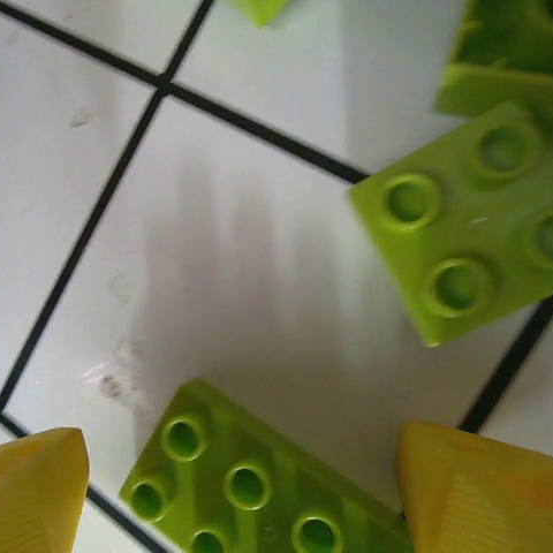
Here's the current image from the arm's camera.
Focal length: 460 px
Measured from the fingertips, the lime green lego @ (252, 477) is 0.8 centimeters away.
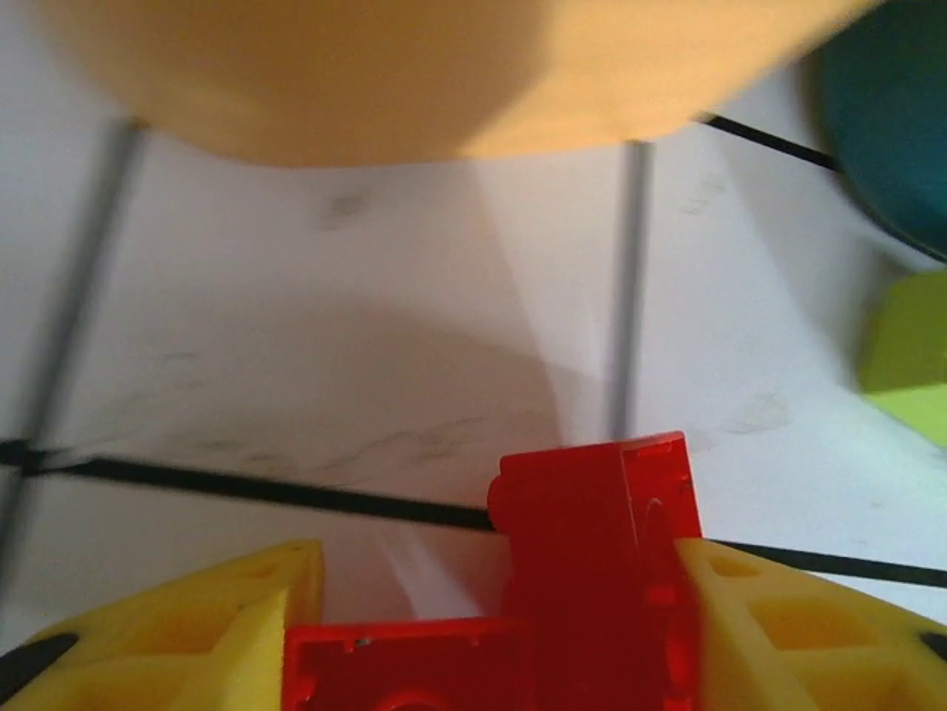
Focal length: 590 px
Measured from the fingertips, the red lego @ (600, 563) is 2.0 centimeters away.
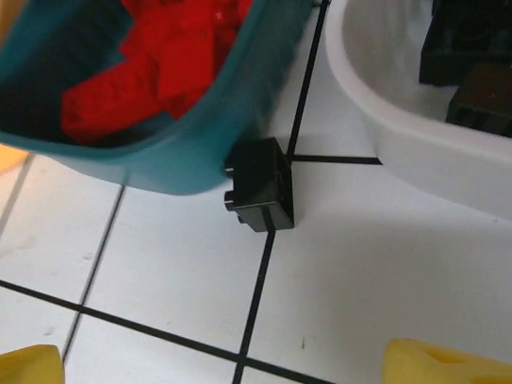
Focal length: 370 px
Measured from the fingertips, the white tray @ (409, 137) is 8.1 centimeters away.
